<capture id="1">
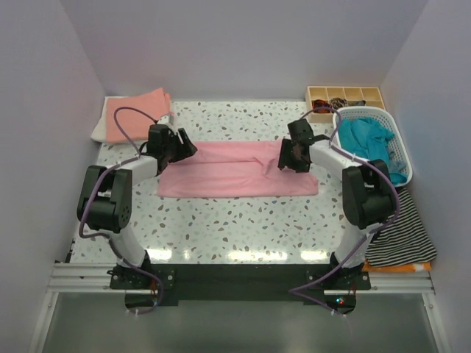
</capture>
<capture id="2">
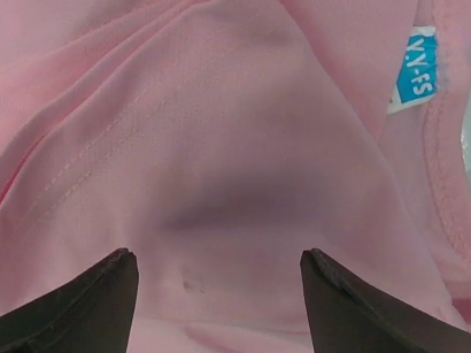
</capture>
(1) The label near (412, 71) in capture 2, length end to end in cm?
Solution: approx. 2.5 cm
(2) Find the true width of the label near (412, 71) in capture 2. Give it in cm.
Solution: approx. 1.2 cm
